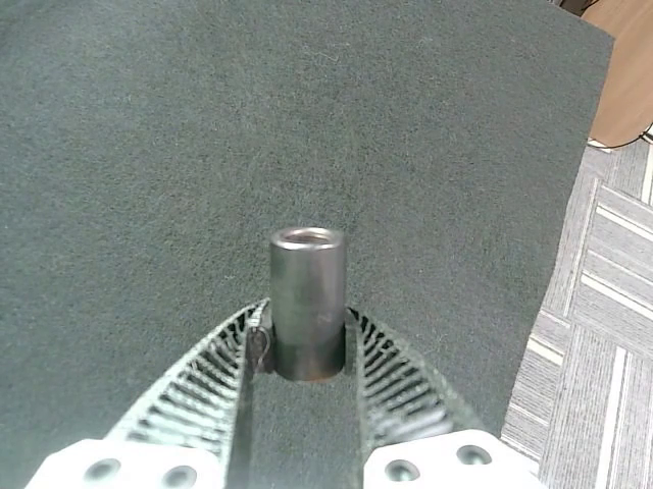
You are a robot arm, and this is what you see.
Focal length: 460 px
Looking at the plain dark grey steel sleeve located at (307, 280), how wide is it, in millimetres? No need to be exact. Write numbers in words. nineteen millimetres
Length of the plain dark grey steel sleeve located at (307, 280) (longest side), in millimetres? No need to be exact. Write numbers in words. forty millimetres
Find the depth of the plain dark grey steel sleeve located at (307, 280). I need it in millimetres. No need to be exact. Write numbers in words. one hundred fifteen millimetres
